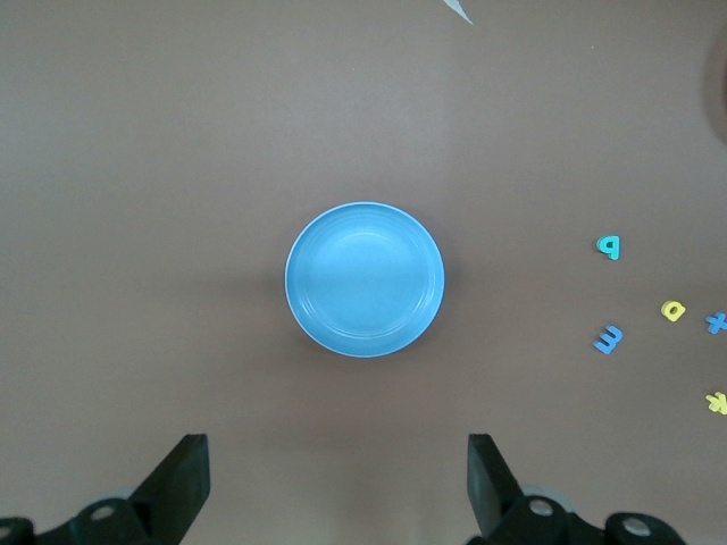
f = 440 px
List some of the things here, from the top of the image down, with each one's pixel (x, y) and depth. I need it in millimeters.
1. blue plate: [364, 279], 565 mm
2. yellow letter: [673, 310], 593 mm

